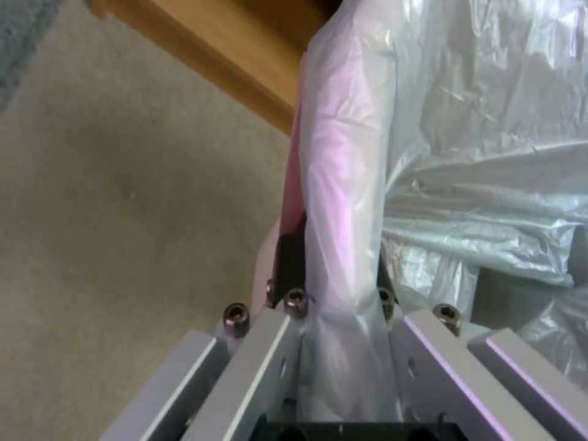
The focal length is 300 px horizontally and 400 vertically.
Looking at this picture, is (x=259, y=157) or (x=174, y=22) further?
(x=259, y=157)

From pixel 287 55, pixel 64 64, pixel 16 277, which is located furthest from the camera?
pixel 287 55

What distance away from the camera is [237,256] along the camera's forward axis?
0.45 metres

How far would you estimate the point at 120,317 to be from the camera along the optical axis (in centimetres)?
34.9

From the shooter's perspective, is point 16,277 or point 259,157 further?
point 259,157

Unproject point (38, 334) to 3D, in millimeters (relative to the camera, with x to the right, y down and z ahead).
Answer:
(-264, 89, 305)

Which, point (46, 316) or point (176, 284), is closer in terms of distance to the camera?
point (46, 316)

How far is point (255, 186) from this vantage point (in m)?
0.49

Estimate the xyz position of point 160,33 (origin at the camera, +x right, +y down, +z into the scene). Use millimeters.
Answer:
(-190, -199, 423)

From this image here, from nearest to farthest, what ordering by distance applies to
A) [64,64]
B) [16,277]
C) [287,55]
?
[16,277] → [64,64] → [287,55]

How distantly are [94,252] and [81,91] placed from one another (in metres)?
0.15

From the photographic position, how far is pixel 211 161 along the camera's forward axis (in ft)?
1.49

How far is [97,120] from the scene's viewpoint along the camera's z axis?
0.38 m

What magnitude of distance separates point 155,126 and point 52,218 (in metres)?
0.15

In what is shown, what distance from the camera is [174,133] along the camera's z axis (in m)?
0.43

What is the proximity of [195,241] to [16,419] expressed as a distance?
22.1cm

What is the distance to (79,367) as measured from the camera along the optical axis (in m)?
0.32

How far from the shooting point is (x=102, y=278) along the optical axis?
1.140 ft

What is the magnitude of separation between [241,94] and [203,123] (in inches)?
2.86

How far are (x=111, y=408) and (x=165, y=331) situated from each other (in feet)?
0.27

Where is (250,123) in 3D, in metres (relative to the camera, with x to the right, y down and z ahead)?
(-0.074, -0.122, 0.504)

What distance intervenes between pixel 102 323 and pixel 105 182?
12.8cm

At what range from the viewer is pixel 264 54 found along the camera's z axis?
1.524 ft
